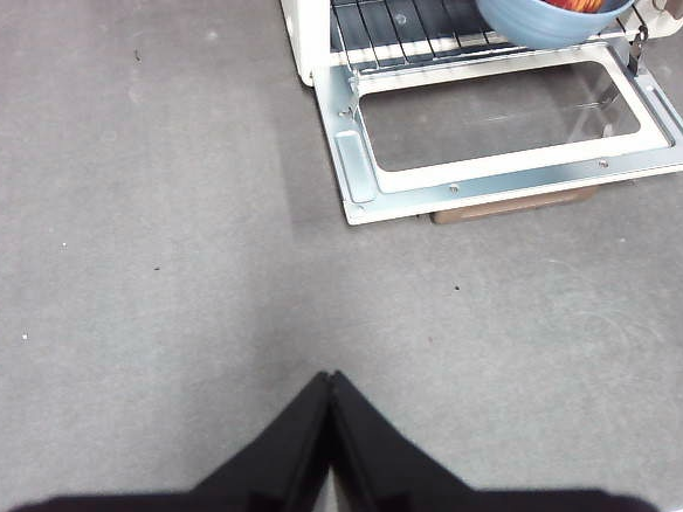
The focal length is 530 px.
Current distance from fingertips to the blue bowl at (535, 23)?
35.6cm

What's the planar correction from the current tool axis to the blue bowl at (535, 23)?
right by 14.6cm, up by 11.1cm

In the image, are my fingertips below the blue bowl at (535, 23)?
yes

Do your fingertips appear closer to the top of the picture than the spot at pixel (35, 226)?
no

